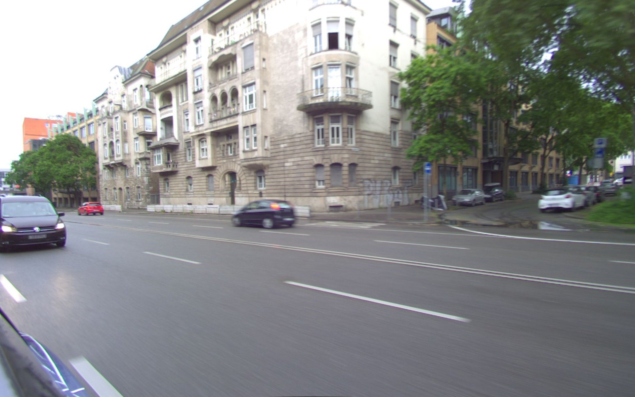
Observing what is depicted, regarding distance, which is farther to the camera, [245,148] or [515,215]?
[245,148]

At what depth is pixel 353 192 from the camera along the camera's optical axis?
24673 millimetres

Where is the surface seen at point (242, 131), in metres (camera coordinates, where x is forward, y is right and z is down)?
(28.90, -6.09, -5.60)

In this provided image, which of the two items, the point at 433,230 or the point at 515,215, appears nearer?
the point at 433,230

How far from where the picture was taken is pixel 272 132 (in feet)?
91.3

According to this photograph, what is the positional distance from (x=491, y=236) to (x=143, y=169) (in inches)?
1770

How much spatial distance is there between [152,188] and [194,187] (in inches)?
492

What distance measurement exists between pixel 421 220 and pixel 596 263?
1066cm

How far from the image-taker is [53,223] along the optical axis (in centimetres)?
1199

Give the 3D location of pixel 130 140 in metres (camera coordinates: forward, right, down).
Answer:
(47.66, -26.29, -7.96)

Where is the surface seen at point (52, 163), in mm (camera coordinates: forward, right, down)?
(67480, -53136, -6621)

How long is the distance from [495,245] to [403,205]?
19771 mm

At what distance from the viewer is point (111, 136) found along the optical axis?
4952 cm

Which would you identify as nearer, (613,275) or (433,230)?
(613,275)

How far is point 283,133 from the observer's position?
26949mm

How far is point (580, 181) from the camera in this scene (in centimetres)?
6709

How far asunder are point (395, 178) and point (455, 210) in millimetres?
6328

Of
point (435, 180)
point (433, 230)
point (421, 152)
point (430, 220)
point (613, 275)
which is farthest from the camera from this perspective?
point (435, 180)

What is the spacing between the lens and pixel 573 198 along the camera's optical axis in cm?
1946

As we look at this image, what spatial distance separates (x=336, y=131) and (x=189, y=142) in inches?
694

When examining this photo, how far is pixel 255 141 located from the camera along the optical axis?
2848 centimetres

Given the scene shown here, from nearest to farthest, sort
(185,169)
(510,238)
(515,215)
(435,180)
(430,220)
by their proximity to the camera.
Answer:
(510,238) < (430,220) < (515,215) < (435,180) < (185,169)

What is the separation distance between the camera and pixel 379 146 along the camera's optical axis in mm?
26790
